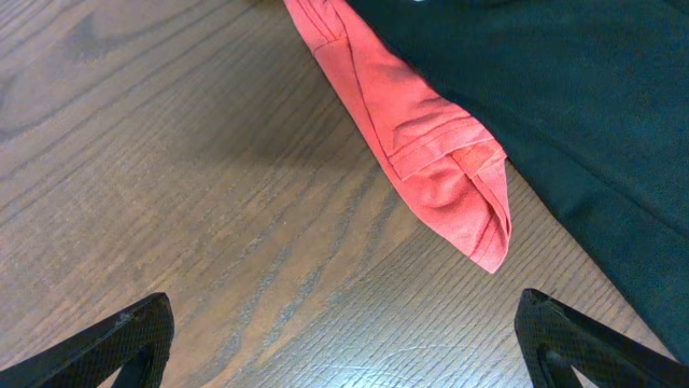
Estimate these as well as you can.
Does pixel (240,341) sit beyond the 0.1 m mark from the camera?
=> yep
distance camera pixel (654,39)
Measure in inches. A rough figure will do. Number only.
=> 9
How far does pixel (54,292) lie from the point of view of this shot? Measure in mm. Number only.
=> 241
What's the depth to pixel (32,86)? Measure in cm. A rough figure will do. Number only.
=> 26
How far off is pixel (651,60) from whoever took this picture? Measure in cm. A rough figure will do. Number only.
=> 23
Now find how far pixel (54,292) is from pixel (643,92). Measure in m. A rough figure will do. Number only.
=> 0.42
